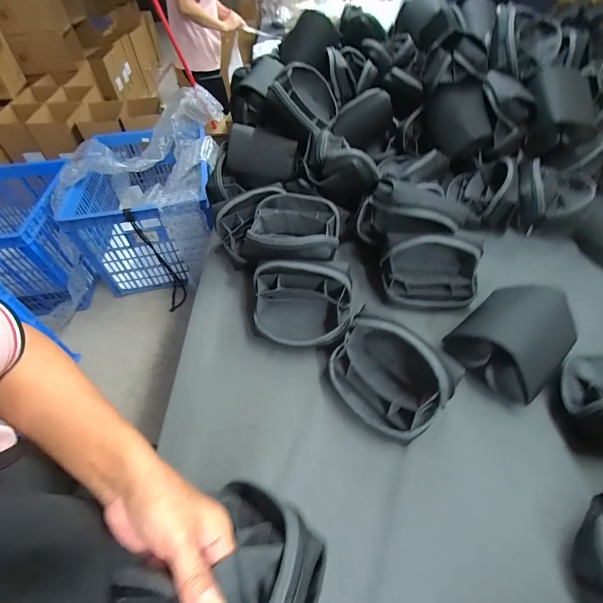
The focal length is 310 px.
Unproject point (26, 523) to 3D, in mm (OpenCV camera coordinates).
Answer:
(-162, 131, 185)

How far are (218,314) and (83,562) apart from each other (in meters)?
0.45

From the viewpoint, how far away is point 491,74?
31.45 inches

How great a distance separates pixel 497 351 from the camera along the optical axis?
0.46 m

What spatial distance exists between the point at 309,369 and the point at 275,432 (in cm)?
11.3

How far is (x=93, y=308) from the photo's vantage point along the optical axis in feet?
6.22

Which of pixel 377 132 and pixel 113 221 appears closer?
pixel 377 132

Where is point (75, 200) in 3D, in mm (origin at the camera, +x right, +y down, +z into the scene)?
(-1265, -568, 1760)

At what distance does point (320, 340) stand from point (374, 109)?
0.64 meters

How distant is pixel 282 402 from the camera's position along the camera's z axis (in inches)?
20.27

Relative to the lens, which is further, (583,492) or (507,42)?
(507,42)

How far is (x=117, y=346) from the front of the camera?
1.65 meters

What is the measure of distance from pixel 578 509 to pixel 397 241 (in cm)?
43.5

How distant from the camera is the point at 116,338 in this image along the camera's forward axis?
1696 mm

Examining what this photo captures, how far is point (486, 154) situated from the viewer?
81.9cm

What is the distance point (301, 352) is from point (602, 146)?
33.67 inches

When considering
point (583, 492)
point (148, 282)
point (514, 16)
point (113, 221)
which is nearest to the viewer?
point (583, 492)

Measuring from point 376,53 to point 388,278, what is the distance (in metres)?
0.79

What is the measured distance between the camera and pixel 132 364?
1564 millimetres

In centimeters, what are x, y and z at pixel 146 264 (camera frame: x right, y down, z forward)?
(-90.2, -21.5, 183.1)

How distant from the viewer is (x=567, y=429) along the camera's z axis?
17.98 inches

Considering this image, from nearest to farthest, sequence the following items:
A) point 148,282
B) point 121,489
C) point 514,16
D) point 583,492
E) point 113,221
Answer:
point 121,489, point 583,492, point 514,16, point 113,221, point 148,282

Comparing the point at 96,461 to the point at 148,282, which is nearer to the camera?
the point at 96,461
